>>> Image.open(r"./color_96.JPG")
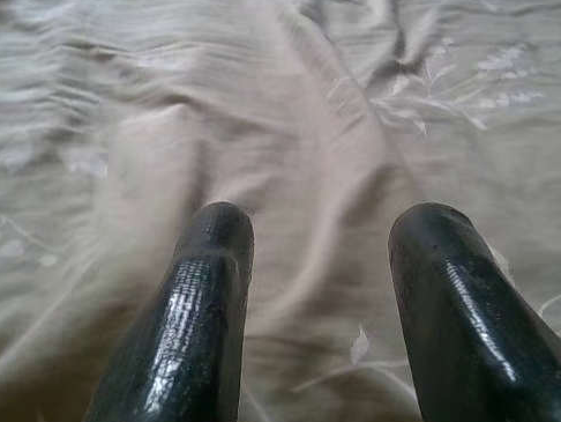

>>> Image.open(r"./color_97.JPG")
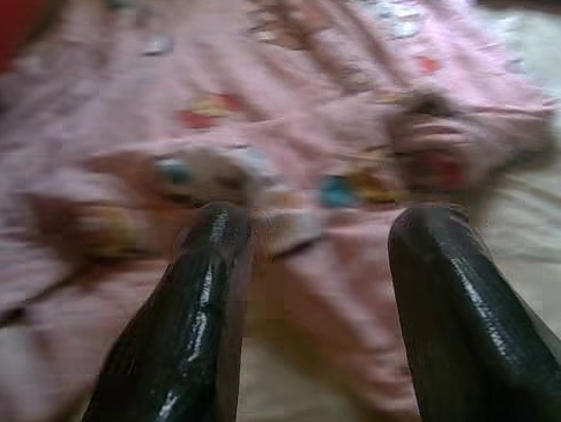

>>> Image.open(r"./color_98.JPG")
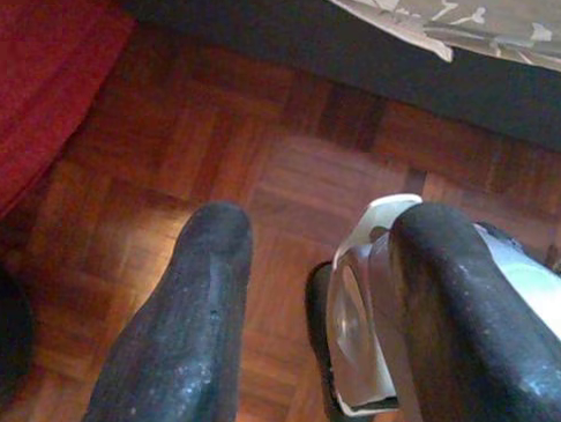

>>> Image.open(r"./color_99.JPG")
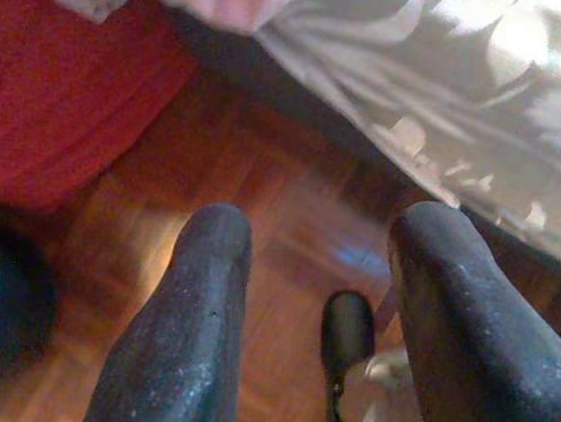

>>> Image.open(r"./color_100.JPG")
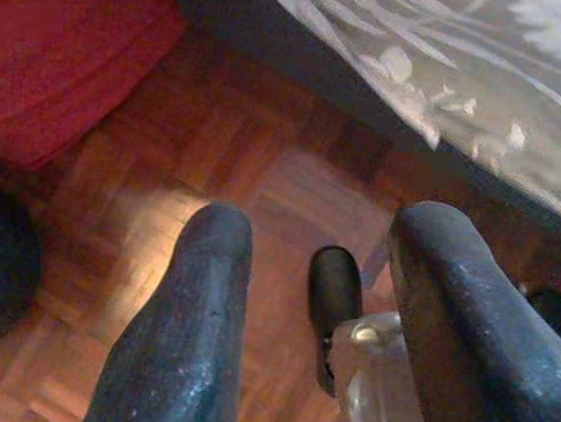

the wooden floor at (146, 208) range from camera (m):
0.635
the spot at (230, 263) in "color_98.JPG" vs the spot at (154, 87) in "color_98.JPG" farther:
spot at (154, 87) in "color_98.JPG"
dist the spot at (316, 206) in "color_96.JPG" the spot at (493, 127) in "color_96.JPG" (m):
0.167
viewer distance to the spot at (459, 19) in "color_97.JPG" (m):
0.857
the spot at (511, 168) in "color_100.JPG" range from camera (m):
0.387
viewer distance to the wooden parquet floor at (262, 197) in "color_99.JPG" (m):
0.632
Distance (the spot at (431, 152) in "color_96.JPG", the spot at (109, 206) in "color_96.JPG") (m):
0.210
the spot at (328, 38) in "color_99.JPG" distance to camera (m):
0.307
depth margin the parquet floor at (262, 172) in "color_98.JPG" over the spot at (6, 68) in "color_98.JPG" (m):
0.162
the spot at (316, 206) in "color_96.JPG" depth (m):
0.269
